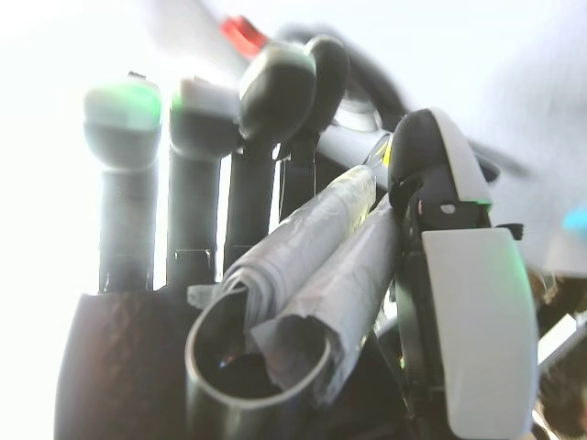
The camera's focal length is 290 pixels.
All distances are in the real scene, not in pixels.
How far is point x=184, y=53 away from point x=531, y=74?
15.8 inches
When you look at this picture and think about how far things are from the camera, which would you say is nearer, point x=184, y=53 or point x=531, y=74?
point x=531, y=74
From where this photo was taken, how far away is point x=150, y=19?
13.5 inches
